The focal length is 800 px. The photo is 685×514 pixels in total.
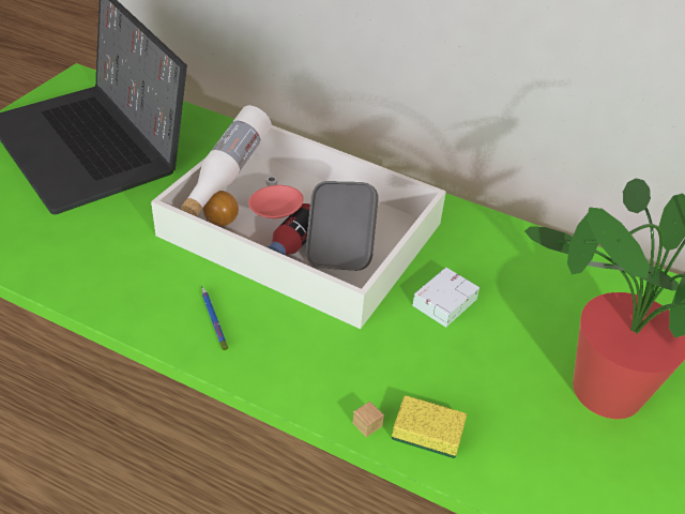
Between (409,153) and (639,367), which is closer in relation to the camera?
(639,367)

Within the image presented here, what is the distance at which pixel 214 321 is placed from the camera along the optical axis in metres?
1.227

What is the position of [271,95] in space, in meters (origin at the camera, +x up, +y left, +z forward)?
(0.345, 0.152, 1.718)

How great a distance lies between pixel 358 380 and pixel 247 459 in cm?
100.1

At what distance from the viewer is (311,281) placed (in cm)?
123.5

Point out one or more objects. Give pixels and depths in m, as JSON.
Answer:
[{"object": "sponge", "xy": [429, 426], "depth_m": 1.081}, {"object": "box", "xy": [445, 297], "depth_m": 1.264}, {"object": "bottle", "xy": [228, 156], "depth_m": 1.359}, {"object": "cube", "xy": [368, 419], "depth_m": 1.085}]

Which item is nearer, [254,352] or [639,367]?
[639,367]

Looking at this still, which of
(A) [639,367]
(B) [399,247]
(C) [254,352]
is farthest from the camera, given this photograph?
(B) [399,247]

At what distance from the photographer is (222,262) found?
1326mm

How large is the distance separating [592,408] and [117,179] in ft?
2.974

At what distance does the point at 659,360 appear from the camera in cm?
105.3

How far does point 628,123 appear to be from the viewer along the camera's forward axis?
1.375 meters

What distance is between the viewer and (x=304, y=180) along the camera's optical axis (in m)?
1.508

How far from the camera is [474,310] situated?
1.288 m

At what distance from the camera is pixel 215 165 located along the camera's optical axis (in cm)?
134.8

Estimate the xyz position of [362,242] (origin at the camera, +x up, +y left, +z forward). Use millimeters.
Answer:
(24, -32, 1304)

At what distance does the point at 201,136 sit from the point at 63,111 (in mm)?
283

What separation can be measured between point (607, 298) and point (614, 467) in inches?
9.18
